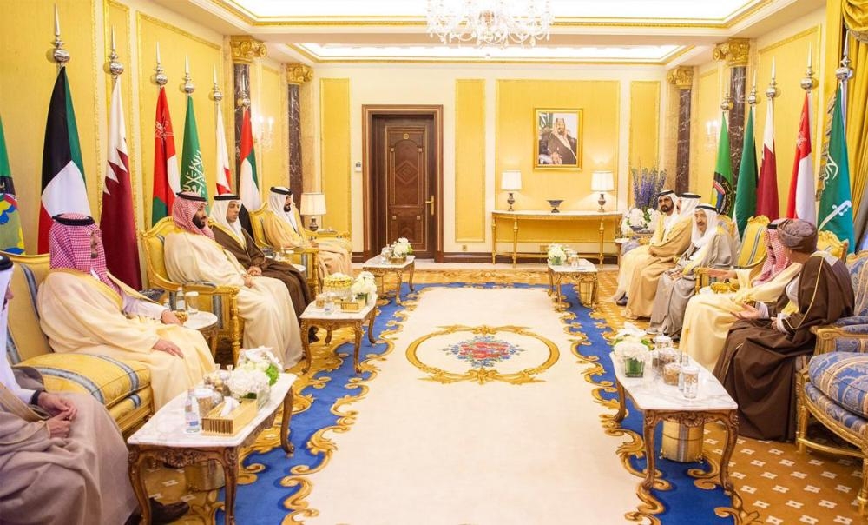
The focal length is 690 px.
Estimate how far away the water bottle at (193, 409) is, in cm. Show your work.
Edge pixels: (193, 390), (193, 433)
Actual size ≈ 21.2 cm
Apparent size = 433 - 390 = 43 px
Distance = focal length · actual size / apparent size = 690 · 21.2 / 43 = 340.2 cm
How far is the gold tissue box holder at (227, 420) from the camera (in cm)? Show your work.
Edge pixels: (209, 434), (251, 399)
Actual size ≈ 26.4 cm
Apparent size = √((251 - 209)² + (434 - 399)²) = 55 px
Distance = focal length · actual size / apparent size = 690 · 26.4 / 55 = 331.2 cm
